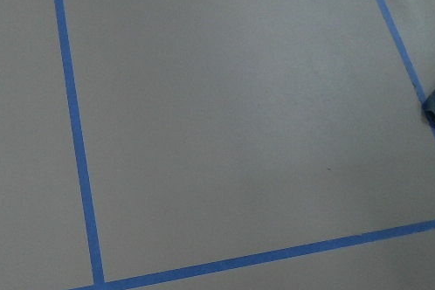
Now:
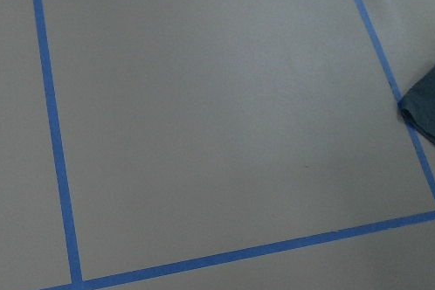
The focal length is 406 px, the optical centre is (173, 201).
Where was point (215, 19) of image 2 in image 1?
[236, 21]
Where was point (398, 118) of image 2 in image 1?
[423, 120]
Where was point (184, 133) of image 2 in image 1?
[205, 135]
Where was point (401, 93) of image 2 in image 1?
[425, 94]
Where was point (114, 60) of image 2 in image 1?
[136, 63]
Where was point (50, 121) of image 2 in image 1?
[72, 124]
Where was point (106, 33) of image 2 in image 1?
[127, 36]
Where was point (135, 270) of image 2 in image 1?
[157, 272]
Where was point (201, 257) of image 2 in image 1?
[222, 259]
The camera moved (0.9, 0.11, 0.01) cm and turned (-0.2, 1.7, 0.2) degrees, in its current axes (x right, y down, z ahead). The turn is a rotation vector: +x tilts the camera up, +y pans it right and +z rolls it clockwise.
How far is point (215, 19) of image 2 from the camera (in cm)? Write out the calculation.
Match in image 1: (236, 21)
Lens distortion: small
Corrected for the turn = (236, 21) rotated by (0.2, -1.7, -0.2) degrees = (223, 20)
Disparity in x = 223 - 215 = 8 px, too small to triangulate
Estimated depth ≈ 48.6 cm
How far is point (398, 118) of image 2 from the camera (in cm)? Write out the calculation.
Match in image 1: (423, 120)
Lens distortion: small
Corrected for the turn = (423, 120) rotated by (0.2, -1.7, -0.2) degrees = (407, 119)
Disparity in x = 407 - 398 = 9 px, too small to triangulate
Estimated depth ≈ 48.0 cm
